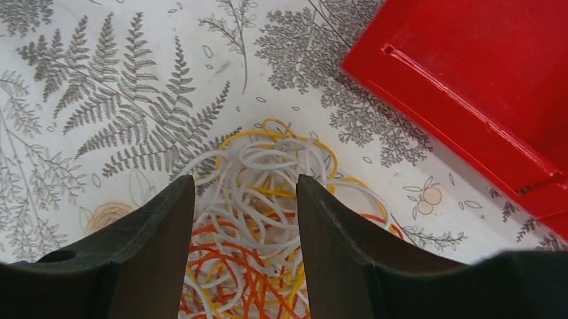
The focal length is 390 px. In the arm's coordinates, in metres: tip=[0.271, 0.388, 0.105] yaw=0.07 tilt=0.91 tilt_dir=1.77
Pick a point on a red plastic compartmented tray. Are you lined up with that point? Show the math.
Red plastic compartmented tray: at (464, 50)
Where the gripper would land, going straight down: (270, 171)
Error right in the image ~ 0.107 m
Error up in the image ~ 0.068 m
Image right, in the arm's axes = (cos(yaw), sin(yaw)) = (cos(0.07), sin(0.07)) = (0.998, 0.070)
Image up, in the arm's axes = (-sin(yaw), cos(yaw)) = (-0.070, 0.998)
Move = error right * image right + error up * image up = 0.107 * (0.998, 0.070) + 0.068 * (-0.070, 0.998) = (0.102, 0.075) m
New position = tip + move = (0.271, 0.388) + (0.102, 0.075) = (0.373, 0.463) m
Length of the move = sqrt(0.102**2 + 0.075**2) = 0.127 m
Lined up (within 0.02 m)? 0.127 >= 0.02, so no
